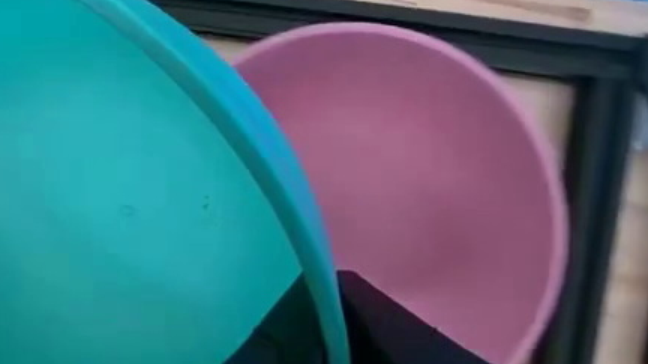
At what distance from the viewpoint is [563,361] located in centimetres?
24.2

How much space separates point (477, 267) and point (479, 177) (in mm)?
43

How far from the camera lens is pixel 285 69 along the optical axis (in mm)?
213

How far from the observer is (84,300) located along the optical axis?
12.4cm

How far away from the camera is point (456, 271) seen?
241 millimetres

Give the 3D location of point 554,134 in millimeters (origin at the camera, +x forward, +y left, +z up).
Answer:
(251, -113, 23)

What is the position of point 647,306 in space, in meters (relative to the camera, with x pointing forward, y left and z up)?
(0.249, -0.158, -0.062)

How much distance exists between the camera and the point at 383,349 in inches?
2.72

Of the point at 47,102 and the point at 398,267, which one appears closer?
the point at 47,102

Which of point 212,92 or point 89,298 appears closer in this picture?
point 212,92

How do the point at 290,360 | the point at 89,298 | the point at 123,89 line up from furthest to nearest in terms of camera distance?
1. the point at 89,298
2. the point at 123,89
3. the point at 290,360

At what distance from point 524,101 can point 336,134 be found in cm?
9.4

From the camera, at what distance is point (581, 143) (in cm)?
24.5

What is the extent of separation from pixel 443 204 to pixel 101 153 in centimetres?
17.3

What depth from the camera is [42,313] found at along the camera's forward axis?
12.4cm

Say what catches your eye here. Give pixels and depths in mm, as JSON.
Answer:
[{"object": "pink bowl", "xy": [420, 182], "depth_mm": 243}]

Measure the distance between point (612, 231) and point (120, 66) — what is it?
9.13 inches

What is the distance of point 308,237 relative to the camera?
0.071 meters
